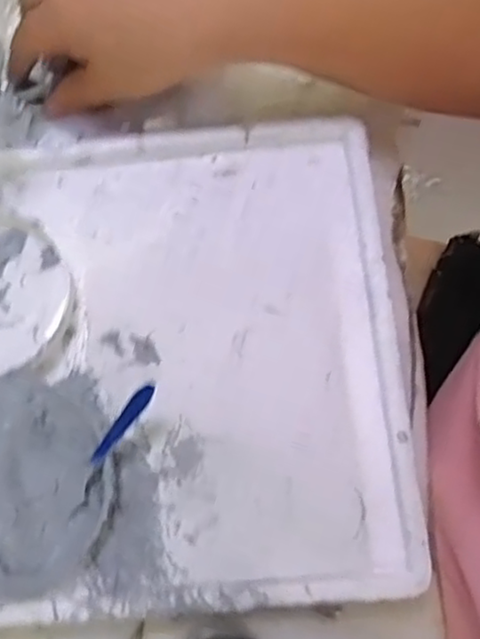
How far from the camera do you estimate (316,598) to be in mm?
312

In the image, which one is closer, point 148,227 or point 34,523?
point 34,523

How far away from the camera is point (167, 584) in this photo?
31.5cm

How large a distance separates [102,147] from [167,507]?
20.3cm

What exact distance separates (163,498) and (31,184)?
191 millimetres

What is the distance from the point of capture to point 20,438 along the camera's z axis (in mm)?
330

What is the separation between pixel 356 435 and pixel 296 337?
2.35 inches

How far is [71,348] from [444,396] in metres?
0.21

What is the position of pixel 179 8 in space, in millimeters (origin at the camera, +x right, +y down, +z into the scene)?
(-32, -159, 360)

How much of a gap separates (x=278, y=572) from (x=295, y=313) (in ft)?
0.44

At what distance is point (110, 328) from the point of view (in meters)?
0.36

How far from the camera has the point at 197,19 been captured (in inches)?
14.26

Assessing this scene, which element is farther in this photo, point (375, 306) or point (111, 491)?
point (375, 306)

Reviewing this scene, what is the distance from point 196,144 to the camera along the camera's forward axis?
39.2 cm

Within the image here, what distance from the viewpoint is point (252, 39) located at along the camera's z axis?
1.209 ft

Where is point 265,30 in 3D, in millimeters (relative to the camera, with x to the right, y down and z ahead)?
(12, -149, 366)

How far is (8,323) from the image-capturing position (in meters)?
0.36

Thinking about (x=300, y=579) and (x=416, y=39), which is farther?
(x=416, y=39)

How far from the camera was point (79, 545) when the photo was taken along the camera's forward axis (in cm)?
32.1

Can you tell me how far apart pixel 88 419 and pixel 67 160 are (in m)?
0.15

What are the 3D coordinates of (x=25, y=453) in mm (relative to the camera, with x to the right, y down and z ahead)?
(-107, 67, 329)
